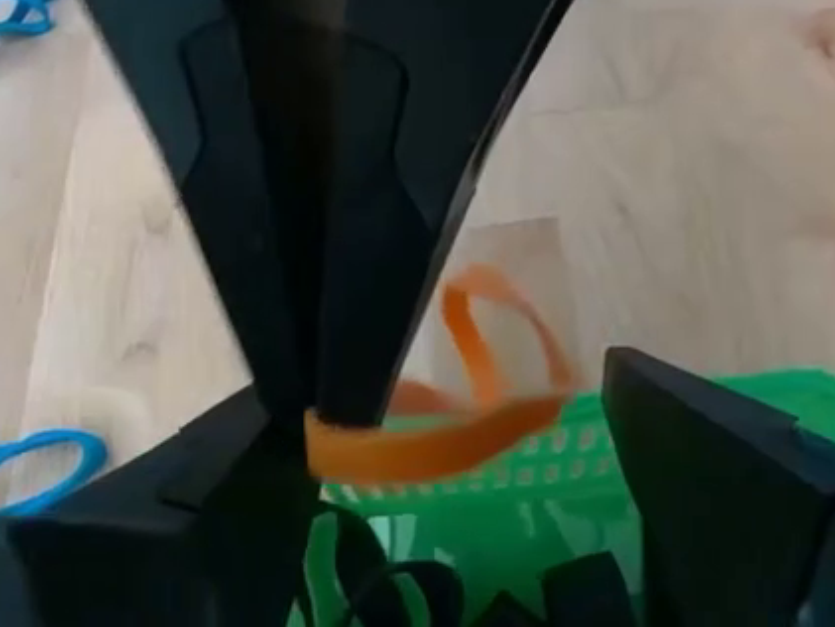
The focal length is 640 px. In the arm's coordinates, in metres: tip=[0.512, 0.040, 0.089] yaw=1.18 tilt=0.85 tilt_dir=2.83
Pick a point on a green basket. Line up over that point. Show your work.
Green basket: pixel (536, 510)
Spot straight below the gripper: (467, 387)
Error right in the image ≈ 0.016 m
Error up in the image ≈ -0.008 m
Image right, in the arm's axes = (cos(yaw), sin(yaw)) = (cos(1.18), sin(1.18)) = (0.381, 0.925)
Image up, in the arm's axes = (-sin(yaw), cos(yaw)) = (-0.925, 0.381)
Move = error right × image right + error up × image up = 0.016 × (0.381, 0.925) + (-0.008) × (-0.925, 0.381) = (0.013, 0.012) m
Target = tip + move = (0.512, 0.040) + (0.013, 0.012) = (0.525, 0.052) m
Length of the move = √(0.013² + 0.012²) = 0.018 m
Lined up before the move (within 0.02 m)? 0.018 < 0.02, so yes
